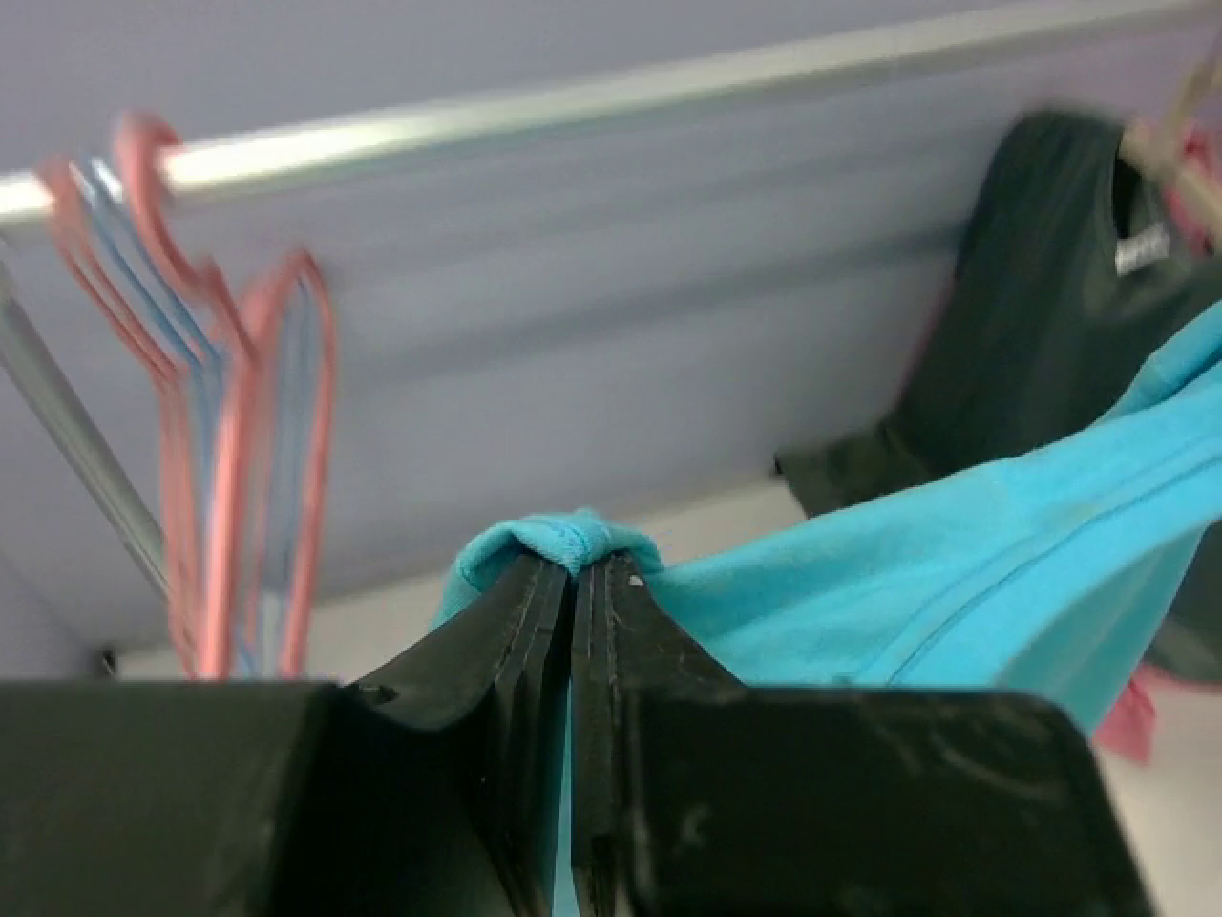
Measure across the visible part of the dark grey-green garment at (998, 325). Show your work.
Physical span ~ 42.7 cm
Endpoints: (806, 510), (1148, 183)
Apparent span = sqrt((1148 - 806)**2 + (510 - 183)**2) = 473 px
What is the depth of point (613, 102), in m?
0.35
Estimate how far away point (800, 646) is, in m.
0.18
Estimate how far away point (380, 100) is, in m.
0.51
